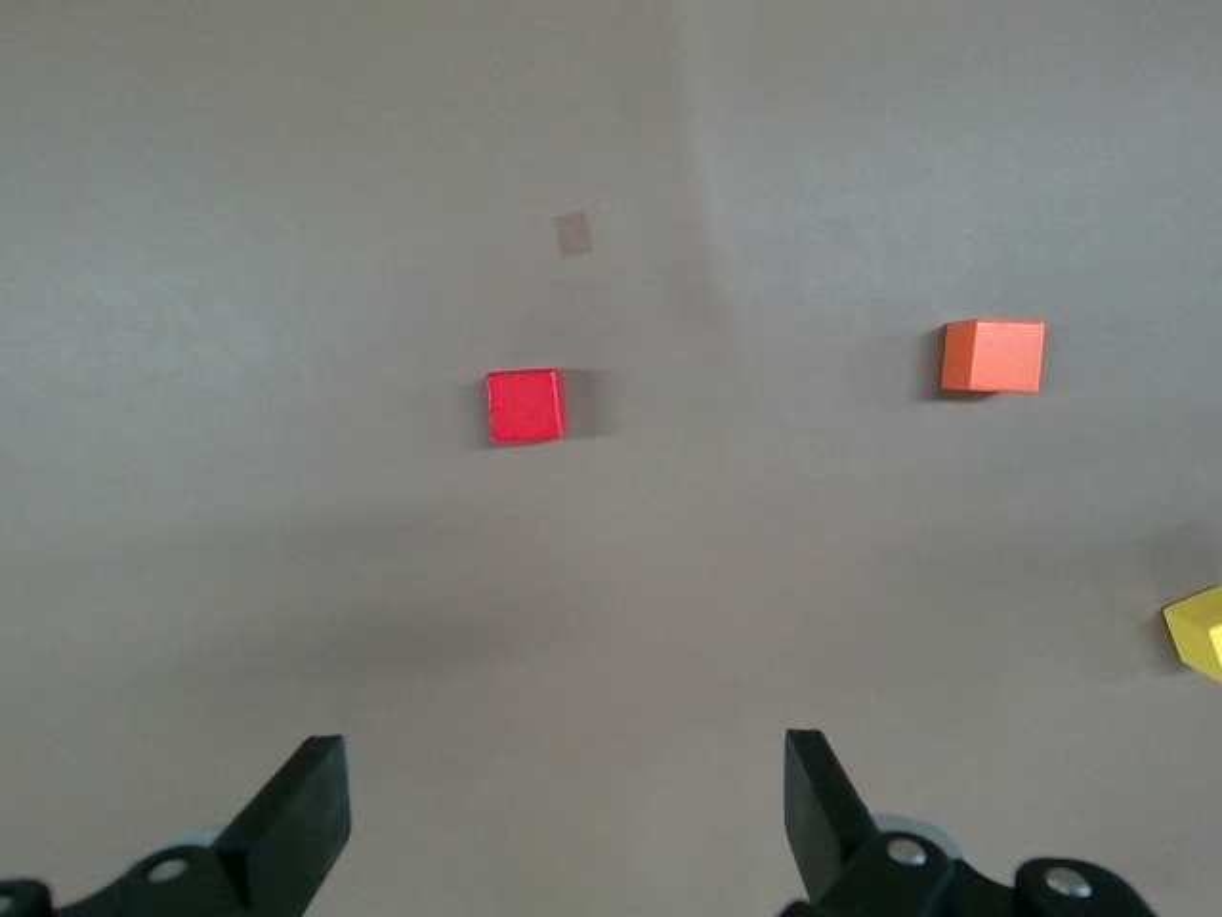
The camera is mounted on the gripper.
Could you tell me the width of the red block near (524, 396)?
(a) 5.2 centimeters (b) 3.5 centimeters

a

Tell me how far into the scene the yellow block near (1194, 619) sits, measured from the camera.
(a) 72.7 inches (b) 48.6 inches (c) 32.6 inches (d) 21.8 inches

d

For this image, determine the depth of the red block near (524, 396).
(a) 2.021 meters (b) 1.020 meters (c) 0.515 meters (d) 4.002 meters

c

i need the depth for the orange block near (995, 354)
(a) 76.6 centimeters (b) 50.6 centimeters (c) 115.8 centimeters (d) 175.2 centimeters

b

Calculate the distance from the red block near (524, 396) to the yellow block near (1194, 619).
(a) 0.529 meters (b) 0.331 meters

a

